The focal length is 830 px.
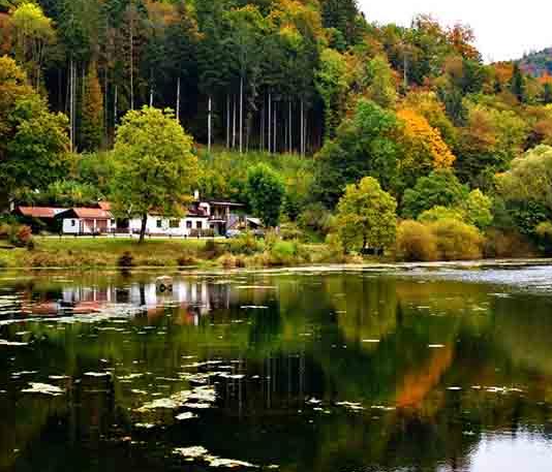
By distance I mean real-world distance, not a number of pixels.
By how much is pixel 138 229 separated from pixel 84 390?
2410 inches

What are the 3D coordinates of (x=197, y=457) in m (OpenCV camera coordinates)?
(-1.16, 3.27, 12.20)

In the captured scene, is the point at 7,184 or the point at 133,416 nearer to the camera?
the point at 133,416

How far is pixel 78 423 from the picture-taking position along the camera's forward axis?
14123mm

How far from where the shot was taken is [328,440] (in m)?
13.3

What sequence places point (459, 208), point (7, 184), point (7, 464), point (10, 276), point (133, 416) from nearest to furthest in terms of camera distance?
1. point (7, 464)
2. point (133, 416)
3. point (10, 276)
4. point (7, 184)
5. point (459, 208)

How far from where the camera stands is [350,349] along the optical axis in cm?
2216

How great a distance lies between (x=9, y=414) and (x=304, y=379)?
20.9ft

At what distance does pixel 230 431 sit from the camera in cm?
1377

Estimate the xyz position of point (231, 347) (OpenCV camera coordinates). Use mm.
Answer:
(-1224, 3040, 22475)

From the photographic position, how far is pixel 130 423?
557 inches

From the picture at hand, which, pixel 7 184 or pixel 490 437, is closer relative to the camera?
pixel 490 437

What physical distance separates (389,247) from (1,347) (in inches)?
1992

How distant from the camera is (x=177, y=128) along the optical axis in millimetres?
65750

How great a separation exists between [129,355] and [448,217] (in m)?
56.4

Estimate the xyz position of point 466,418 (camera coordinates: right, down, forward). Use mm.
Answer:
(3392, 3255, 14643)

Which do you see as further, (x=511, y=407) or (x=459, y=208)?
(x=459, y=208)

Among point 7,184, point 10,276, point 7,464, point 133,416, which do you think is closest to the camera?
point 7,464

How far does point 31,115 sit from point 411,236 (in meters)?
31.7

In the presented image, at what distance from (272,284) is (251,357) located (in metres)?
23.3

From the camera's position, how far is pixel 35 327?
83.9 feet

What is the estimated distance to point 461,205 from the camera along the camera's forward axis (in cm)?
7853

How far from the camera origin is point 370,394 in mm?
16659
